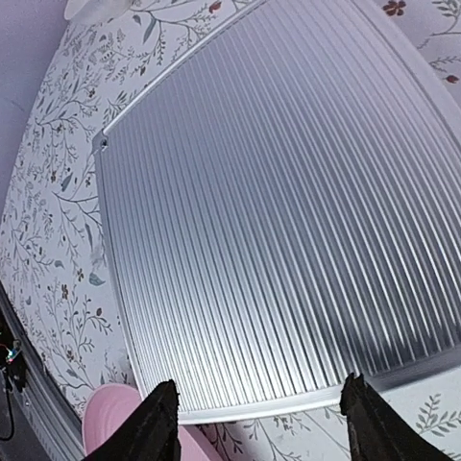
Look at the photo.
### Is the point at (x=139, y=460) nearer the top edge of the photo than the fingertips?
No.

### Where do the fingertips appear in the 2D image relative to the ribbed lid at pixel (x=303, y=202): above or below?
Below.

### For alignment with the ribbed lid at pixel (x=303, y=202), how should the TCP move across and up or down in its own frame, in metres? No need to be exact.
Right by 0.02 metres, up by 0.04 metres.

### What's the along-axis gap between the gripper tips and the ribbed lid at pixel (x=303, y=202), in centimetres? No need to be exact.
6 centimetres.

